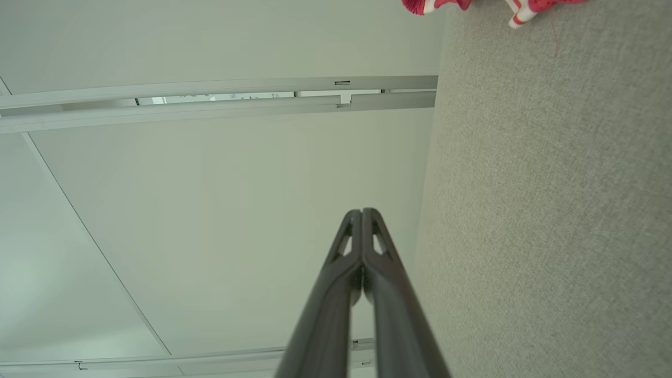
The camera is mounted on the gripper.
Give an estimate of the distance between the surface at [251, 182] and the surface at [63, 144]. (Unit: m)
It comes to 0.427 metres.
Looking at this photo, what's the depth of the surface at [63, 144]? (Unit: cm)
I'd estimate 68.8 centimetres.
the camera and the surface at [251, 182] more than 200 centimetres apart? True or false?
False
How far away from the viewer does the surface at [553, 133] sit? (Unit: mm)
I'd say 168 millimetres.
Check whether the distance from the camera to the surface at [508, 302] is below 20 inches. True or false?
True
